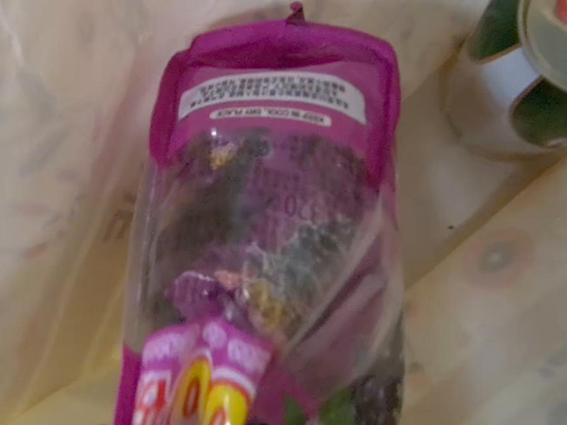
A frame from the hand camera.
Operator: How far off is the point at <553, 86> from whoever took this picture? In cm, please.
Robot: Roughly 16.6 cm.
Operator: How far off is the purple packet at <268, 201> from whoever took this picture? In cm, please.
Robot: Roughly 10.0 cm.
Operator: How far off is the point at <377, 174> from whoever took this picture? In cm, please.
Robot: Roughly 12.2 cm.
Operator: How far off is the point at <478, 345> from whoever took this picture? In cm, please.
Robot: Roughly 21.7 cm.
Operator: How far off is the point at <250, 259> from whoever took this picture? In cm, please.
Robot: Roughly 9.2 cm.
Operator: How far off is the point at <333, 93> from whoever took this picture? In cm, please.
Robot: Roughly 11.9 cm.
